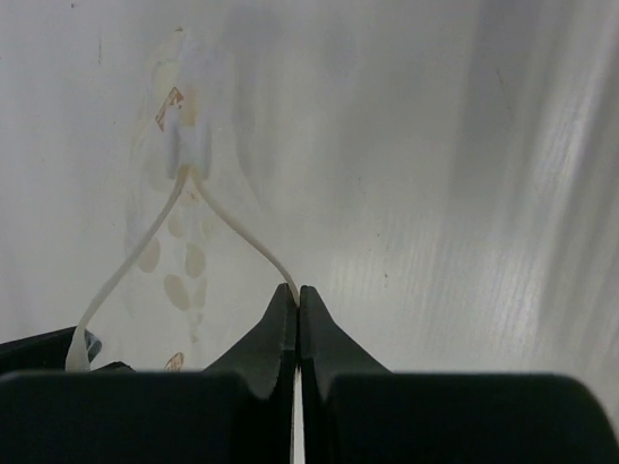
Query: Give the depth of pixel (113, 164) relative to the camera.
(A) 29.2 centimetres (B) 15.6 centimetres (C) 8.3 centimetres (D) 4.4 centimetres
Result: (A)
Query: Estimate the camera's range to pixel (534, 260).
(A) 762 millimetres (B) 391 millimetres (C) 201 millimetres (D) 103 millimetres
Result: (C)
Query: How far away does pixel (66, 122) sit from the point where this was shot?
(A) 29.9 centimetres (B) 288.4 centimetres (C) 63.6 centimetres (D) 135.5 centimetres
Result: (A)
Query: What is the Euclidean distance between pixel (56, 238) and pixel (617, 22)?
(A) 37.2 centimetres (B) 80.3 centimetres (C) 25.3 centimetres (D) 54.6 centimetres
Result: (A)
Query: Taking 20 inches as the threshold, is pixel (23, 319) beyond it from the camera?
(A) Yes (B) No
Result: (B)
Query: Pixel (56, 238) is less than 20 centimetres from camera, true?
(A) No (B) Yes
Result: (A)
